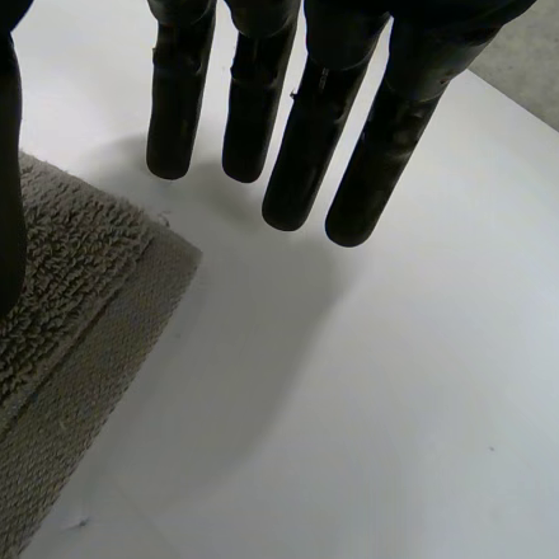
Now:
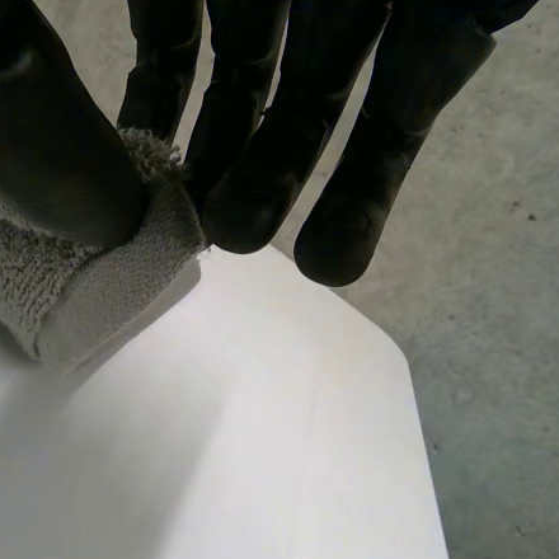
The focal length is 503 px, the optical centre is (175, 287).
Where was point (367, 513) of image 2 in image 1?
out of view
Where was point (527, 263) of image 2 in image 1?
out of view
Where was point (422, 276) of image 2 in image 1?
out of view
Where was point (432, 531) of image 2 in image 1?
out of view
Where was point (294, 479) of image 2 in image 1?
out of view
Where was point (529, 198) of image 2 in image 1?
out of view
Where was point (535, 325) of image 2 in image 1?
out of view
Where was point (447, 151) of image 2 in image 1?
out of view
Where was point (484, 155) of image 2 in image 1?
out of view
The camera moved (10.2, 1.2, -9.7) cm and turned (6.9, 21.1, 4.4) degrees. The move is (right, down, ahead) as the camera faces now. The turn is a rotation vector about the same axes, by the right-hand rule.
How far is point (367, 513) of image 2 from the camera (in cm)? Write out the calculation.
Match in image 1: out of view, so can't triangulate
Estimated depth ≈ 33.6 cm
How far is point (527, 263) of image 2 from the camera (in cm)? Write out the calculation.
Match in image 1: out of view, so can't triangulate
Estimated depth ≈ 58.0 cm
